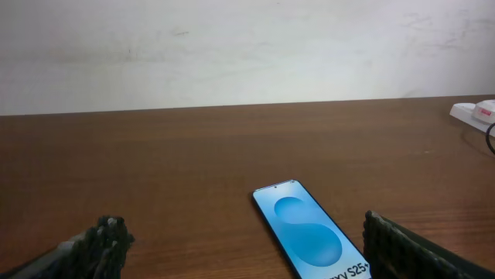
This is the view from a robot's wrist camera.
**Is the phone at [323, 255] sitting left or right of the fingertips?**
right

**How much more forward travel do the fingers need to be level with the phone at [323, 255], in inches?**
4.7

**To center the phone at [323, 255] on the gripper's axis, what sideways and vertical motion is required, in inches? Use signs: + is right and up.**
(3.3, -6.3)

